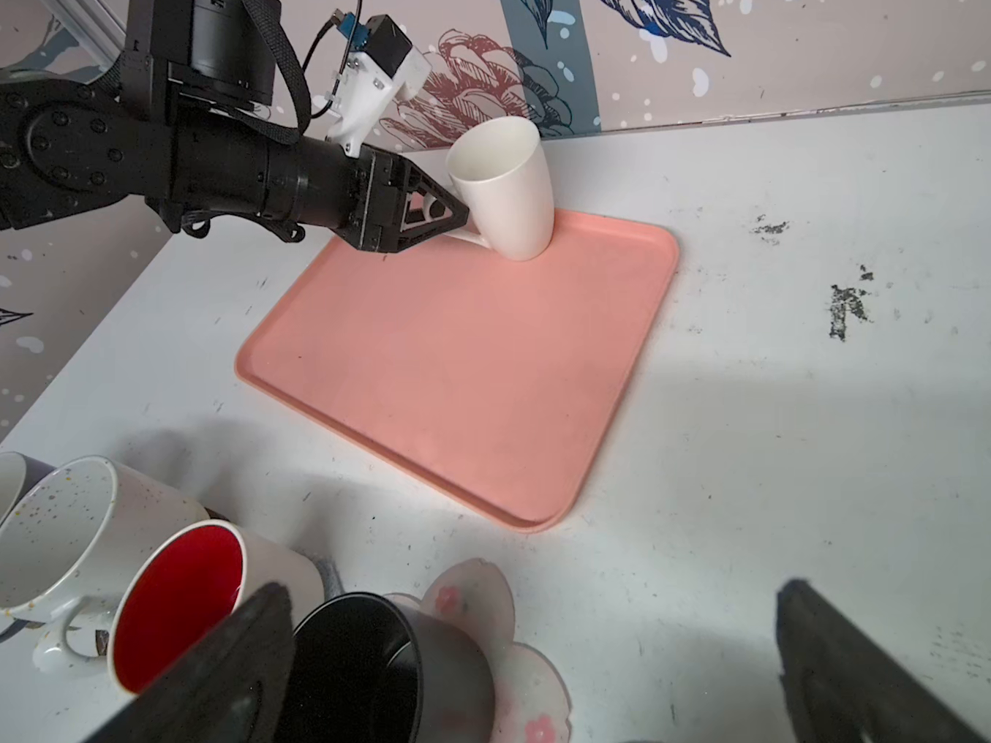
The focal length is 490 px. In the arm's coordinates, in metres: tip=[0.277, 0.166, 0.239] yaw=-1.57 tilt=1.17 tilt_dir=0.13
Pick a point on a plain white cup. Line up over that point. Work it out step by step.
Plain white cup: pixel (495, 197)
Spot straight below the gripper: (652, 699)
Error right in the picture ≈ -0.069 m
Error up in the picture ≈ 0.306 m
Picture right, in the arm's axes = (cos(yaw), sin(yaw)) = (cos(-1.57), sin(-1.57)) = (0.001, -1.000)
Picture up, in the arm's axes = (-sin(yaw), cos(yaw)) = (1.000, 0.001)
Move = error right × picture right + error up × picture up = -0.069 × (0.001, -1.000) + 0.306 × (1.000, 0.001) = (0.306, 0.069) m
Goal = tip + move = (0.277, 0.166) + (0.306, 0.069) = (0.583, 0.235) m
Distance to move = √(0.306² + 0.069²) = 0.314 m
Lined up already (within 0.02 m)? 0.314 ≥ 0.02, so no
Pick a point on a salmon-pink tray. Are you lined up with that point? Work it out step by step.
Salmon-pink tray: pixel (456, 356)
Spot straight below the gripper: (652, 699)
Error right in the picture ≈ -0.132 m
Error up in the picture ≈ 0.231 m
Picture right, in the arm's axes = (cos(yaw), sin(yaw)) = (cos(-1.57), sin(-1.57)) = (0.001, -1.000)
Picture up, in the arm's axes = (-sin(yaw), cos(yaw)) = (1.000, 0.001)
Move = error right × picture right + error up × picture up = -0.132 × (0.001, -1.000) + 0.231 × (1.000, 0.001) = (0.231, 0.132) m
Goal = tip + move = (0.277, 0.166) + (0.231, 0.132) = (0.508, 0.298) m
Distance to move = √(0.231² + 0.132²) = 0.266 m
Lined up (within 0.02 m)? 0.266 ≥ 0.02, so no
